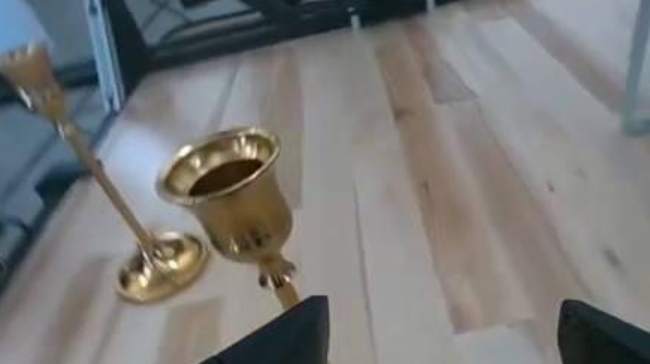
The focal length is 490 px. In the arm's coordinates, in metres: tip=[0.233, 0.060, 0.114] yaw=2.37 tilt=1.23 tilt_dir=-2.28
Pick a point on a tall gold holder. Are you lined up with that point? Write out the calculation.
Tall gold holder: pixel (217, 179)
Going straight down, the gripper lands: below the picture
Gap right in the picture ≈ -0.056 m
Gap up in the picture ≈ 0.038 m
Picture right, in the arm's axes = (cos(yaw), sin(yaw)) = (cos(2.37), sin(2.37)) = (-0.717, 0.697)
Picture up, in the arm's axes = (-sin(yaw), cos(yaw)) = (-0.697, -0.717)
Move = gap right × picture right + gap up × picture up = -0.056 × (-0.717, 0.697) + 0.038 × (-0.697, -0.717) = (0.014, -0.066) m
Target = tip + move = (0.233, 0.060) + (0.014, -0.066) = (0.247, -0.006) m
Length of the move = √(0.014² + (-0.066)²) = 0.067 m
Lined up (within 0.02 m)? 0.067 ≥ 0.02, so no
